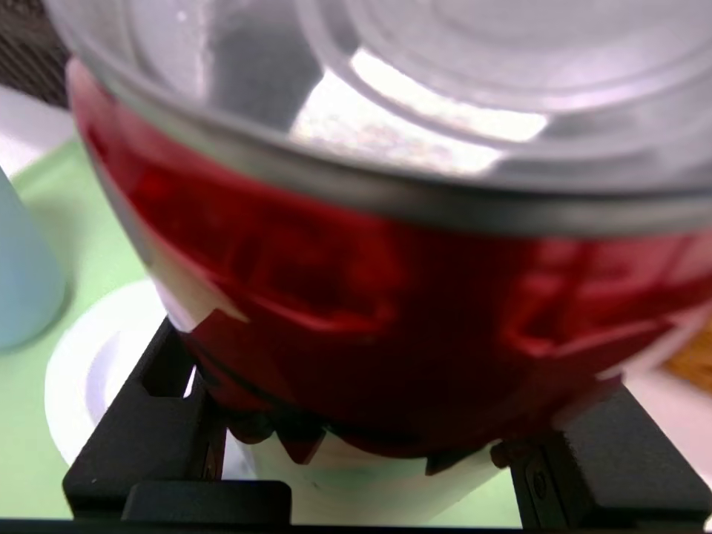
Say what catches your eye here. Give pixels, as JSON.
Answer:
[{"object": "can", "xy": [400, 245]}]

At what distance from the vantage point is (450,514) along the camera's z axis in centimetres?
21.4

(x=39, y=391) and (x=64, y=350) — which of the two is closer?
(x=64, y=350)

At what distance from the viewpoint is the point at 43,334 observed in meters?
0.253

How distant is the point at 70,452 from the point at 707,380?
298 mm

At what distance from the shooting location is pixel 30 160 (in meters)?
0.349

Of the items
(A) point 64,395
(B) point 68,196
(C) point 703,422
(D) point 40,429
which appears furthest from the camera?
(B) point 68,196

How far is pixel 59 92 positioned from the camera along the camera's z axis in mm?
340

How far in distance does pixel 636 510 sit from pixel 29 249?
24.7cm

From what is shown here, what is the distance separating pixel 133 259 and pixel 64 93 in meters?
0.155

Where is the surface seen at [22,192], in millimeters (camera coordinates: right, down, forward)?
(-238, -53, 322)

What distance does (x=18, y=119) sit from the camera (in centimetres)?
38.2

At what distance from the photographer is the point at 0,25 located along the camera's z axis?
0.920ft

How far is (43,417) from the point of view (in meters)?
0.224

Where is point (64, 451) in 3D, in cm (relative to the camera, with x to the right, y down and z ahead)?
(-11.9, 7.5, 18.5)

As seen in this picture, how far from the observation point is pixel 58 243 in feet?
0.969

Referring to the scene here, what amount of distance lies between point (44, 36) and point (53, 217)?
11.3cm

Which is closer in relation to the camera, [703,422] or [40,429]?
[40,429]
